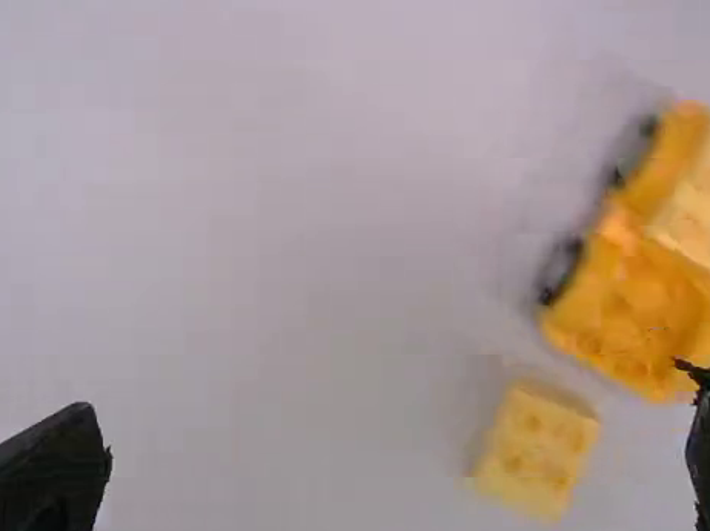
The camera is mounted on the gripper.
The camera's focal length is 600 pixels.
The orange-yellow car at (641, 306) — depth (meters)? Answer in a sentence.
From where the picture was taken, the orange-yellow car at (641, 306) is about 0.198 m away.
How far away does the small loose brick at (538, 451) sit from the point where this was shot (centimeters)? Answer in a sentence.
The distance between the lens and the small loose brick at (538, 451) is 20.7 cm.
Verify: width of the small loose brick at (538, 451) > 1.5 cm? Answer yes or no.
Yes
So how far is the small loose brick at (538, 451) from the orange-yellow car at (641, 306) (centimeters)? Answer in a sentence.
The actual distance between the small loose brick at (538, 451) and the orange-yellow car at (641, 306) is close to 6.2 cm.
